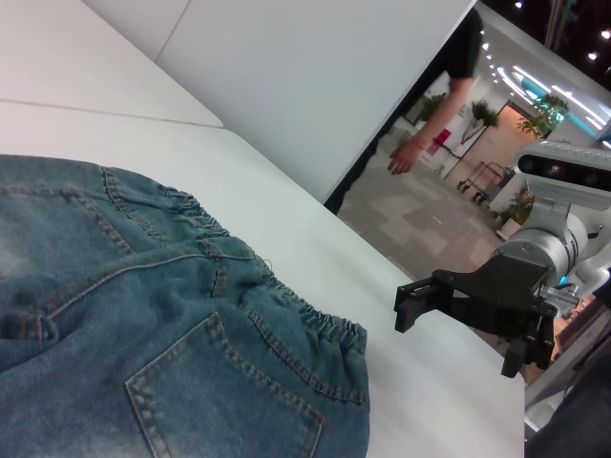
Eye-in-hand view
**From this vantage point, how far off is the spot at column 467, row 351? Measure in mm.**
About 744 millimeters.

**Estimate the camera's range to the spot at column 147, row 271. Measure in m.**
Roughly 0.401 meters.

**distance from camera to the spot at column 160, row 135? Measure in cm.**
About 71.5 centimeters from the camera.

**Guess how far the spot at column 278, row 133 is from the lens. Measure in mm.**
The depth is 991 millimeters.

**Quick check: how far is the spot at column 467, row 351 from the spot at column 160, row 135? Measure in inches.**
About 18.5 inches apart.

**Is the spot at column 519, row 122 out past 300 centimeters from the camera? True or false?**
true

